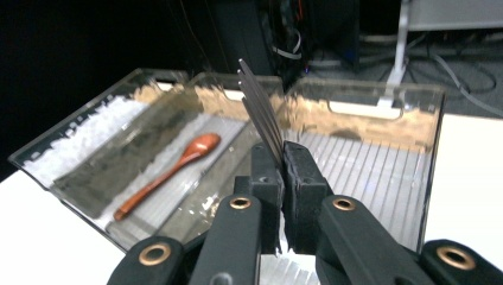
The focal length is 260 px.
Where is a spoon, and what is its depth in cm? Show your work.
Location: (204, 143)
Edge pixels: (115, 211), (216, 134)
Apparent size = √((216 - 115)² + (211 - 134)²) = 127 px
Physical size ≈ 17.2 cm
Depth = focal length × physical size / apparent size = 260 × 17.2 / 127 = 35.2 cm
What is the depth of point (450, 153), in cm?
28.3
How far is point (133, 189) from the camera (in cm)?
37.0
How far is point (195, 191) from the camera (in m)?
0.242
